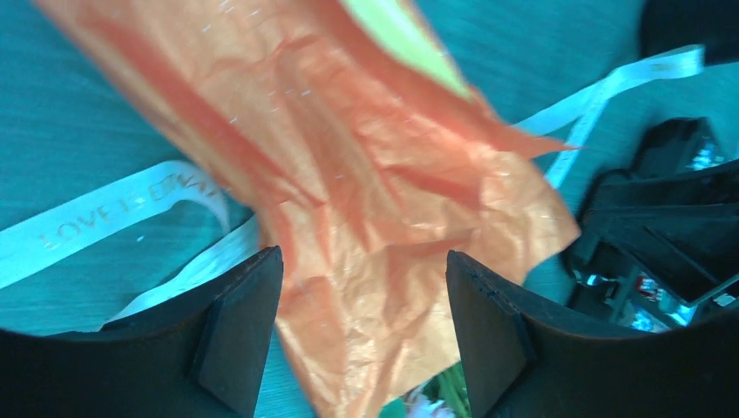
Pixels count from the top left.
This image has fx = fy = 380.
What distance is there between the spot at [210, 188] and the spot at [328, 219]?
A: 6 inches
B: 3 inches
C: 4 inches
B
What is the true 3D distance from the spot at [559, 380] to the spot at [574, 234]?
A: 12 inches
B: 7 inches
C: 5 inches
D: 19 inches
A
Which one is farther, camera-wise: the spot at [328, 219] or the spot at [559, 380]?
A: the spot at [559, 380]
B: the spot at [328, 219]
B
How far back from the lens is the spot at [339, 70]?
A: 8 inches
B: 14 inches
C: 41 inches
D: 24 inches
A
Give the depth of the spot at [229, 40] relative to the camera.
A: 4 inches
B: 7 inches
B
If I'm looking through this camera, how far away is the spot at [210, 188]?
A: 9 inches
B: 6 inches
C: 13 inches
A
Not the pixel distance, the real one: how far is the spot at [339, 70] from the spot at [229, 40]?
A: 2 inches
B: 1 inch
A
